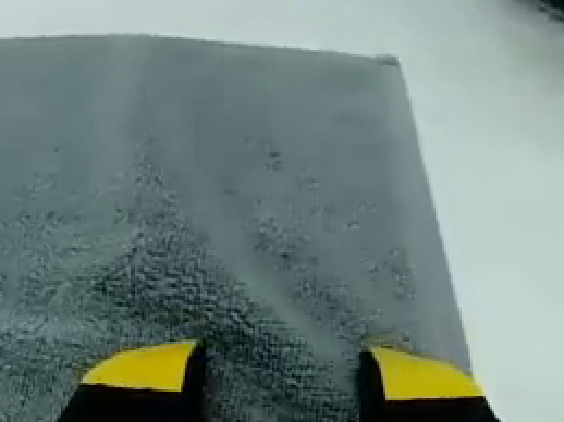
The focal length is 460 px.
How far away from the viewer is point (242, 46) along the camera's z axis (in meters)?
0.217

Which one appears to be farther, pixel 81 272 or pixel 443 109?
pixel 443 109

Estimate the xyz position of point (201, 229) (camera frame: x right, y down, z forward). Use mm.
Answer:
(-24, 6, 138)

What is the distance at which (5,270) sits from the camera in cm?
12.2

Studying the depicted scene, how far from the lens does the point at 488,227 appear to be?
0.521 feet

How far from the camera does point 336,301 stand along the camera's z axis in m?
0.127

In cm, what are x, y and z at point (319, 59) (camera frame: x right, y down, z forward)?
(1.8, -7.2, 21.0)

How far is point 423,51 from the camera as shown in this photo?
0.236 metres

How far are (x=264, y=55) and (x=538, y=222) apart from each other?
14.3cm

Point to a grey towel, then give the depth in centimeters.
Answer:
(103,209), 14.1 centimeters

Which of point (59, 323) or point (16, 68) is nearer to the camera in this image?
point (59, 323)

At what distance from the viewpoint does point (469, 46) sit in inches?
9.54

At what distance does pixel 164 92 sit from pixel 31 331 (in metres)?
0.115

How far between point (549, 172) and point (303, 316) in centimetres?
13.0

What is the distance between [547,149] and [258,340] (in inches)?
6.24

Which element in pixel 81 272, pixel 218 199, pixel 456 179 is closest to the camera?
pixel 81 272

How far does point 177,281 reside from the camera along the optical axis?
0.126m

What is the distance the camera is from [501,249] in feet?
0.500
